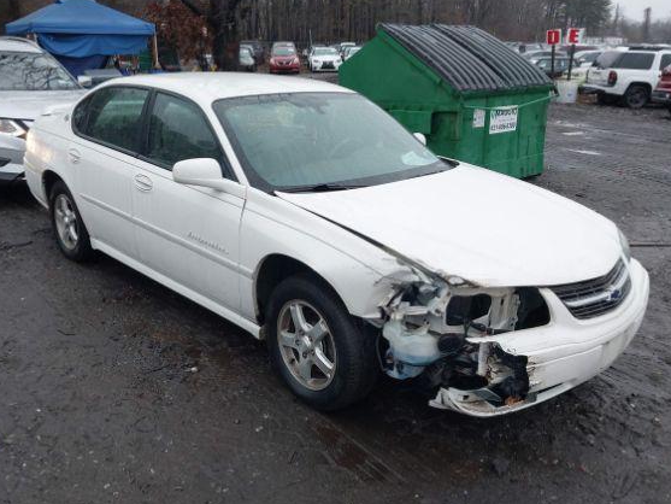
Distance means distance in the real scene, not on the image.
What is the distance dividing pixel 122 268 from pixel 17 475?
2702 millimetres

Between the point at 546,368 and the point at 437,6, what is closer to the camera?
the point at 546,368

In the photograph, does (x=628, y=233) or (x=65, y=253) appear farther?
(x=628, y=233)

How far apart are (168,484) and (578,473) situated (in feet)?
6.08

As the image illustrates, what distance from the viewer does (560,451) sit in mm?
3195

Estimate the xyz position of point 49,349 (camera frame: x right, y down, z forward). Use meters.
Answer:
(-1.76, 0.60, 4.05)

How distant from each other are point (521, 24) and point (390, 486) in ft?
260

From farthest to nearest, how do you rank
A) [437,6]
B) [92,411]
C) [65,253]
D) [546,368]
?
1. [437,6]
2. [65,253]
3. [92,411]
4. [546,368]

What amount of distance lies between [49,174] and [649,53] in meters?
18.5

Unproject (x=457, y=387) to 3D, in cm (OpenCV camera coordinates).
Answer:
(55, 62, 303)

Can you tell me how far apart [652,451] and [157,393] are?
2.52 m

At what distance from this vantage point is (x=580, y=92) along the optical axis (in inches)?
876

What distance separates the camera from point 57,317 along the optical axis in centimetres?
451

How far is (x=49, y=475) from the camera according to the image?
2913 millimetres

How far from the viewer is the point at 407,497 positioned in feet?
9.38

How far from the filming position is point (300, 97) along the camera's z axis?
172 inches

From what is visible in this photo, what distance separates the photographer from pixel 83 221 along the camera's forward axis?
16.7ft

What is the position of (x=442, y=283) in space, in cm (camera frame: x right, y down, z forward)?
(46, 14, 288)

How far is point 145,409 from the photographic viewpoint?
3.45 meters

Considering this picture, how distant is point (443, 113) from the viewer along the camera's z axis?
7.36m

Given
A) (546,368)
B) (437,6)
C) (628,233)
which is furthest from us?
(437,6)

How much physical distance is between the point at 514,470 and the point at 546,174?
7253 mm
